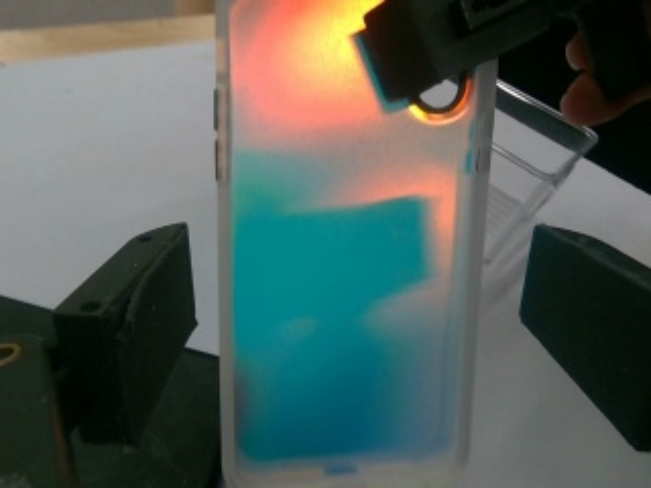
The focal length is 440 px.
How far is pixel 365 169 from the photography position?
0.369ft

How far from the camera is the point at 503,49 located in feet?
0.35

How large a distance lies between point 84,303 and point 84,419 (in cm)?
1.9

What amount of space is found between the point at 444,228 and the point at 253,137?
5.3 cm

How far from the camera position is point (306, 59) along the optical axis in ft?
0.36

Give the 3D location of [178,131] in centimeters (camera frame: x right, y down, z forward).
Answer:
(-10.6, -8.1, 31.3)

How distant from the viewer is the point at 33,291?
7.86 inches

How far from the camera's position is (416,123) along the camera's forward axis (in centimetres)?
11.2

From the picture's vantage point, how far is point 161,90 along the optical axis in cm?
34.3

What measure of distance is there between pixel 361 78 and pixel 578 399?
0.21 meters

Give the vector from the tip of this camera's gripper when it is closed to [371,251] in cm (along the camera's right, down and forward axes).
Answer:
(0.3, 0.0, -1.3)

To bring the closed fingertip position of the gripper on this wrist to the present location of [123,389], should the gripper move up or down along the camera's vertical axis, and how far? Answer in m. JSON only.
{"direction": "down", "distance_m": 0.020}

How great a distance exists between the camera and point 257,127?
0.363ft

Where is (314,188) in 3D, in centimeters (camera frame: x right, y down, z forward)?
(-0.3, -1.4, 11.2)

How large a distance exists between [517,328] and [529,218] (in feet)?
0.38

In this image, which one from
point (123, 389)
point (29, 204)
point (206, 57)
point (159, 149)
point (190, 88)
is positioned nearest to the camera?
point (123, 389)

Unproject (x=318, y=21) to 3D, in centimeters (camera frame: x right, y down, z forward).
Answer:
(-0.2, -5.5, 10.9)

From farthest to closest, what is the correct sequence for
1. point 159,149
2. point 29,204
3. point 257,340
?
point 159,149 > point 29,204 > point 257,340

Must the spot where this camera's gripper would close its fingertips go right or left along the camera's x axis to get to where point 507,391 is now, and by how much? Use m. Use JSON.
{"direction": "right", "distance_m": 0.086}

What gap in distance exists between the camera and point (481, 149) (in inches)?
4.10

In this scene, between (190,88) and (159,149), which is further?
(190,88)

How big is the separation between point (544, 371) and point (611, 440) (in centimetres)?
4.2

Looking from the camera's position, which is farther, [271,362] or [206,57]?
[206,57]

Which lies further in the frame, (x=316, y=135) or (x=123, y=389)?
(x=316, y=135)

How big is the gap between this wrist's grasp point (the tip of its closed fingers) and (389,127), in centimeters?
3.3

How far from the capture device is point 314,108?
0.11m

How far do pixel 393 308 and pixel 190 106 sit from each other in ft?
0.95
